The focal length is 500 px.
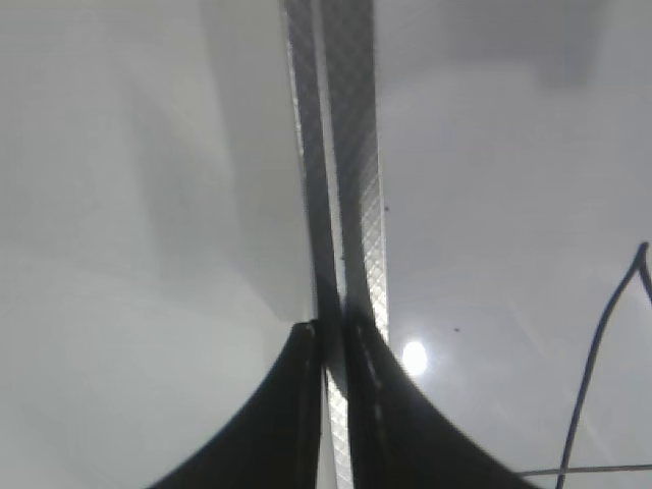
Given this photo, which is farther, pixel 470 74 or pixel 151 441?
pixel 151 441

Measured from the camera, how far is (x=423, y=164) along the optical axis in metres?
0.18

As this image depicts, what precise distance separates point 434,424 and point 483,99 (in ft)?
0.41

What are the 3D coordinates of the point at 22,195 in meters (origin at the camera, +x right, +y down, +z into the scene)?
(-0.101, -0.011, 0.169)

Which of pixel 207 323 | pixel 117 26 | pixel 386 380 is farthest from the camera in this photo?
pixel 207 323

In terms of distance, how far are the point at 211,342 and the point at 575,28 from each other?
0.17 metres

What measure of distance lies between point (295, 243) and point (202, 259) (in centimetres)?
3.6

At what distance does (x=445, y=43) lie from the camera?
0.16m

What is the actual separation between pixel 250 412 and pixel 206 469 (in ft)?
0.05

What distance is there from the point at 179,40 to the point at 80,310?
10.6cm

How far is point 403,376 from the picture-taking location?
9.2 cm

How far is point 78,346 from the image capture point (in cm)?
19.6

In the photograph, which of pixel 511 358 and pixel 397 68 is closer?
pixel 397 68

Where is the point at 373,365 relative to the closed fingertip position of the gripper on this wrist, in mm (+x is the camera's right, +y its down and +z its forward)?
(6, -10, -26)

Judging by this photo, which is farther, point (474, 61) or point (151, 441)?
point (151, 441)

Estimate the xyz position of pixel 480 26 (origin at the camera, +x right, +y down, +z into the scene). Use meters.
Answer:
(0.049, -0.063, 0.159)

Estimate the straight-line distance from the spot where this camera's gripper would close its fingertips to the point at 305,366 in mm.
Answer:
28

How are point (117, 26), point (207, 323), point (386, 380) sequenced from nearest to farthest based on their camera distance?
point (386, 380) → point (117, 26) → point (207, 323)

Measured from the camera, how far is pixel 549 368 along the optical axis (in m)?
0.22

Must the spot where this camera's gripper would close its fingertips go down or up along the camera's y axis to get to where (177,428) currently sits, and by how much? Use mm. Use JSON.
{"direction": "down", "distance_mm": 51}

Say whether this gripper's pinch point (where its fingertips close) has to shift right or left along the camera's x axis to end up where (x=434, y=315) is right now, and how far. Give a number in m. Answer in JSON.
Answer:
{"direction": "right", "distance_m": 0.041}

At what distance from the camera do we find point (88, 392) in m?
0.20

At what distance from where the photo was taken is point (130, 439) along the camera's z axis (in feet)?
0.72

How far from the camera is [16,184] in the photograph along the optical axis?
16.7 cm

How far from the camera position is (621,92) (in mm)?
173

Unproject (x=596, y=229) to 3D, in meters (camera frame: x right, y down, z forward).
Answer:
(0.104, 0.001, 0.195)

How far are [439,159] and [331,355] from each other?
84 millimetres
